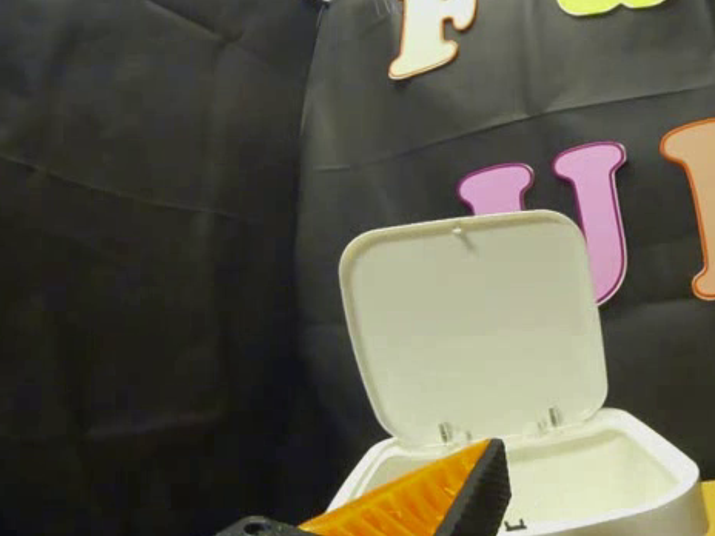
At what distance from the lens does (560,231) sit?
1.029 feet

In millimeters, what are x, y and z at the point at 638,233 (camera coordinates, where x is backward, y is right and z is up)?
(-594, 390, 51)

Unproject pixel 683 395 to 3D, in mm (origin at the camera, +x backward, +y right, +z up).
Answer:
(-570, 443, -231)

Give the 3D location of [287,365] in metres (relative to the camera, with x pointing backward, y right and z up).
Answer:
(-0.973, -0.157, -0.217)

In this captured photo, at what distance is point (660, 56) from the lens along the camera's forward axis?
56.3 centimetres

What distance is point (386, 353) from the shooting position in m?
0.376

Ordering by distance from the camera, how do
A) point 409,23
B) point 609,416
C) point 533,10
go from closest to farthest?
1. point 609,416
2. point 533,10
3. point 409,23

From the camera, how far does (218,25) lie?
840mm

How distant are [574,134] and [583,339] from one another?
47.4 centimetres

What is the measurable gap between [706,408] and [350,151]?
2.728 feet

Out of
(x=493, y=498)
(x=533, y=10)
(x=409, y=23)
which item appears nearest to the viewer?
(x=493, y=498)

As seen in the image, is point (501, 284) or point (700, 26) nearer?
point (501, 284)

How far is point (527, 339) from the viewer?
1.095 feet

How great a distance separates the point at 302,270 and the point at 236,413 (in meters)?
0.372

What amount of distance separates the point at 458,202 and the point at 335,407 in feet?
1.835

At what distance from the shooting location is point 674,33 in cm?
54.7

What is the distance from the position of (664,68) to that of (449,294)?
55.9 cm

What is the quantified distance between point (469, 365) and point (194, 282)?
58.7 cm

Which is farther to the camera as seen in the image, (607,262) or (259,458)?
(259,458)

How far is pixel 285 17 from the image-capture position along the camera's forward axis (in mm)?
1005

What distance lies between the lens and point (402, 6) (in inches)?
36.66

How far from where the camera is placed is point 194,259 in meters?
0.813
